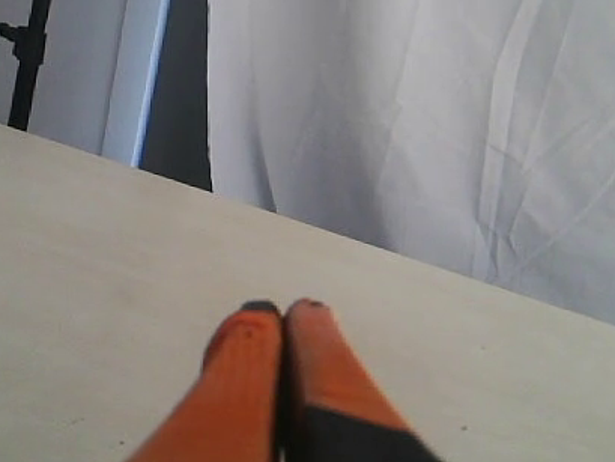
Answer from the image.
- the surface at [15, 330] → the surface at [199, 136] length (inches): 22.1
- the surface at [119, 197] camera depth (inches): 26.6
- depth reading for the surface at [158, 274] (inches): 22.7
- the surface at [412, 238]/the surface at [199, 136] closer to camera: surface at [412, 238]
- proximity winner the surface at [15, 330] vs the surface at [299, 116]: surface at [15, 330]
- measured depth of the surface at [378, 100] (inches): 31.4
